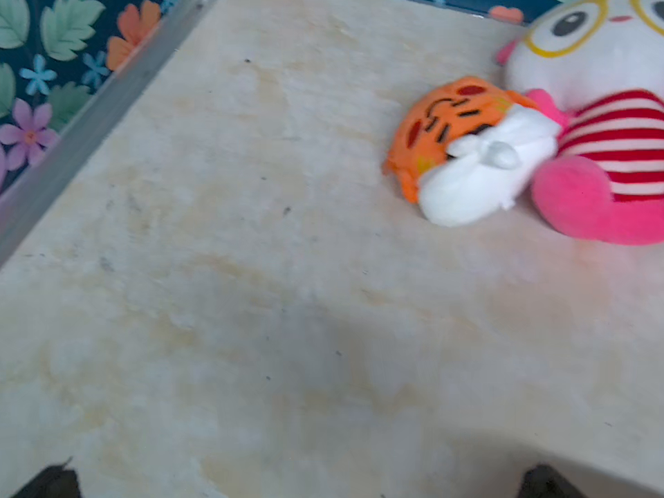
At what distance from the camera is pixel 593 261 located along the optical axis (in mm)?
325

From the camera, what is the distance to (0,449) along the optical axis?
255 millimetres

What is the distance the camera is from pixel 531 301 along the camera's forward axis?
1.012 ft

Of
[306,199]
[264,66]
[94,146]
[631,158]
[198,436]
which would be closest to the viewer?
[198,436]

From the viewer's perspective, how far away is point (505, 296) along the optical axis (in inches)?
12.17

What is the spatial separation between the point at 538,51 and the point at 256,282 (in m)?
0.26

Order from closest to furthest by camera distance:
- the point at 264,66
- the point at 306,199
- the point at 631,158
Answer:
1. the point at 631,158
2. the point at 306,199
3. the point at 264,66

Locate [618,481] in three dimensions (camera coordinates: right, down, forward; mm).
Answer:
(150, 114, 259)

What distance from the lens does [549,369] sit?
288mm

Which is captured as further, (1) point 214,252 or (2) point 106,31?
(2) point 106,31

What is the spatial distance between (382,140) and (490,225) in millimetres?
105

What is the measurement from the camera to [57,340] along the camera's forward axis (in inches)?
11.24

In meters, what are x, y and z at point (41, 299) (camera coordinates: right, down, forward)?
(-0.192, 0.030, 0.300)

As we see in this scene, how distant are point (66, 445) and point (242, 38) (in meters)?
0.35

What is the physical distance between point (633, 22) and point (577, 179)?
0.11 metres

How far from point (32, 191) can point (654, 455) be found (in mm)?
453

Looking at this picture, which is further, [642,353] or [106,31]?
[106,31]

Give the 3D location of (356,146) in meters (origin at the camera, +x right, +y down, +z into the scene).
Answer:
(0.018, -0.077, 0.369)

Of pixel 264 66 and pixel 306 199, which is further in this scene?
pixel 264 66

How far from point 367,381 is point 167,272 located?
14.8 cm

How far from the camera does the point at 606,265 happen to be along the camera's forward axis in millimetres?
323

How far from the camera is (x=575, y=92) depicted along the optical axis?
321 millimetres

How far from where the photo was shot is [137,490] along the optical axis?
247mm
